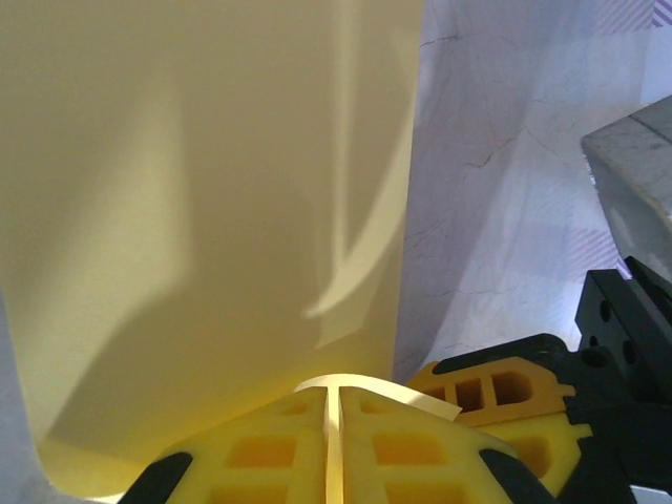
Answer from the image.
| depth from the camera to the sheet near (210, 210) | 7.9 centimetres. |
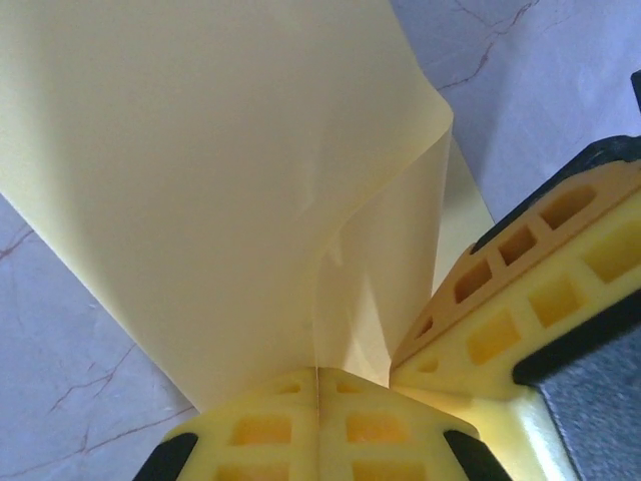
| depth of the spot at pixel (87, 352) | 7.4 centimetres. |
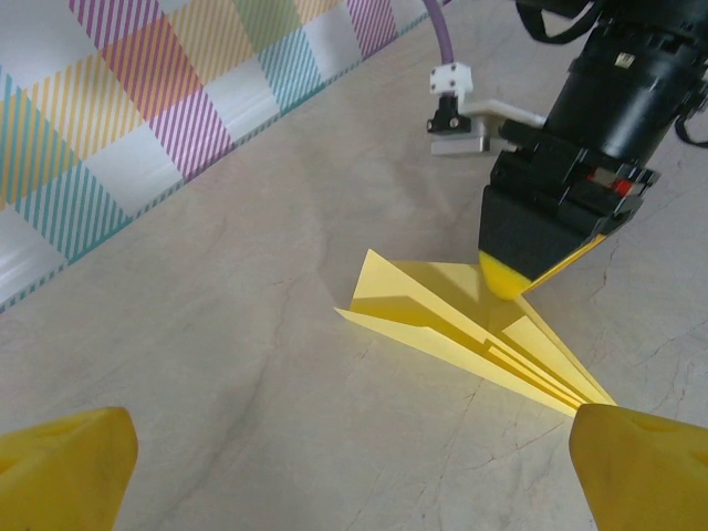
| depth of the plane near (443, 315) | 27.2 centimetres. |
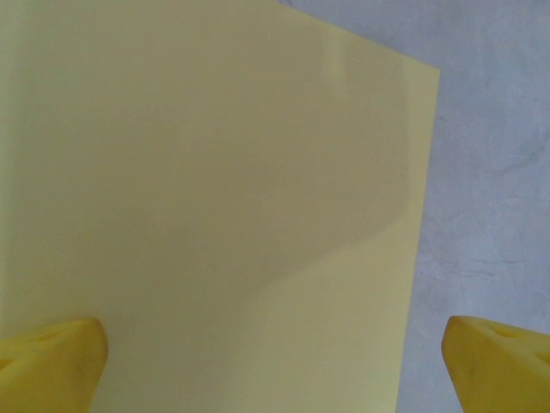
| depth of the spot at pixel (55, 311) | 9.1 centimetres. |
